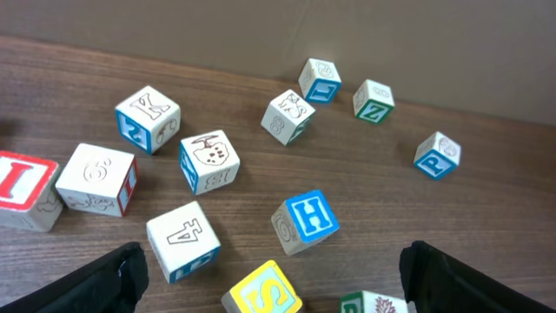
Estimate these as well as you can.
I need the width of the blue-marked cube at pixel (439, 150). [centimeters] Side to side, the width of the blue-marked cube at pixel (439, 150) is about 3.9 centimeters.
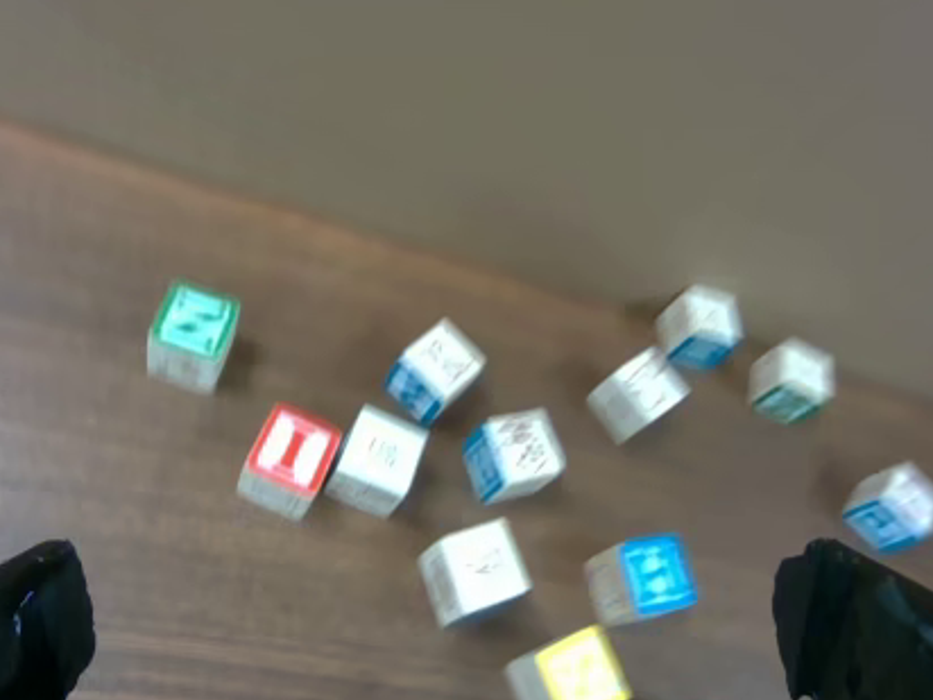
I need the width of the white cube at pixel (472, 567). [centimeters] Side to side, the width of the white cube at pixel (472, 567) is about 4.1 centimeters.
